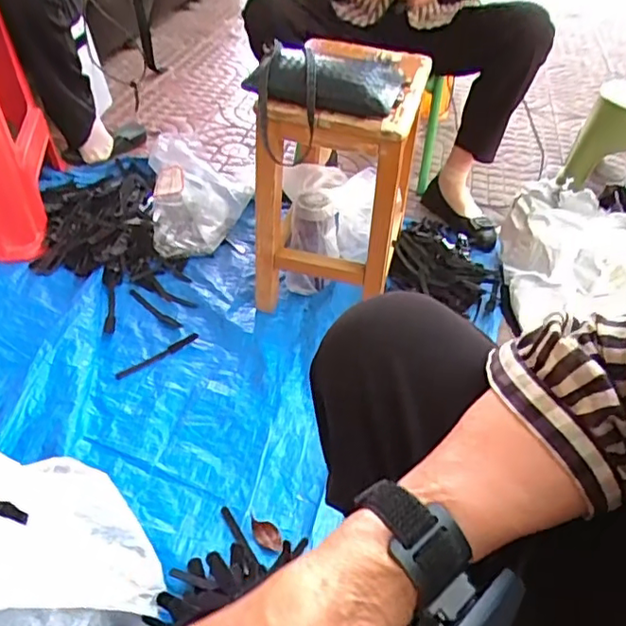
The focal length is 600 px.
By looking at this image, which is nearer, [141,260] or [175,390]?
[175,390]

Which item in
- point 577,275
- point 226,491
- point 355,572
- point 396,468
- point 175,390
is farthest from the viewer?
point 577,275

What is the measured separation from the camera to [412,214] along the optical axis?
1.258m

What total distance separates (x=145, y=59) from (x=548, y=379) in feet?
5.228

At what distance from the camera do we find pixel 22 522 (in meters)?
0.604

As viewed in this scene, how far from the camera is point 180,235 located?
44.94 inches

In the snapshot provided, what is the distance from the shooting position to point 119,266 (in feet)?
3.492

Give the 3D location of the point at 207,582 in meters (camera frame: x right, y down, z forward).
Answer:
(-0.121, 0.311, 0.687)

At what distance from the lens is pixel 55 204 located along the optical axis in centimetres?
114.3

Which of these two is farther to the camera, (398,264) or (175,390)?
(398,264)

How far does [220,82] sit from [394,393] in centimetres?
151.2

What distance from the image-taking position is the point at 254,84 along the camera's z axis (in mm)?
791

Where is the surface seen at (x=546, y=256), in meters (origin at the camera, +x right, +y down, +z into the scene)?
(0.405, -0.098, 1.036)

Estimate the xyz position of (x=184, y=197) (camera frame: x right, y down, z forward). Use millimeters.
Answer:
(-252, -228, 1172)

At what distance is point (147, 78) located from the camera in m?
1.612

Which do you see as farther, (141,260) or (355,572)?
(141,260)

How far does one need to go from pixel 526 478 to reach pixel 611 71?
208.0cm

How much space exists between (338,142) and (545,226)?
0.465 m

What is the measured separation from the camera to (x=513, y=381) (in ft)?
1.080

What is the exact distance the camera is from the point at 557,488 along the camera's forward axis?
0.997 feet

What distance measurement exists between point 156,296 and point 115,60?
0.921 m

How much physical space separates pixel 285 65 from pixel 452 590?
0.696 metres

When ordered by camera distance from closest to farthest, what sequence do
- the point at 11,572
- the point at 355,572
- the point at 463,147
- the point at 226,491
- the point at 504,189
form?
the point at 355,572 < the point at 11,572 < the point at 226,491 < the point at 463,147 < the point at 504,189
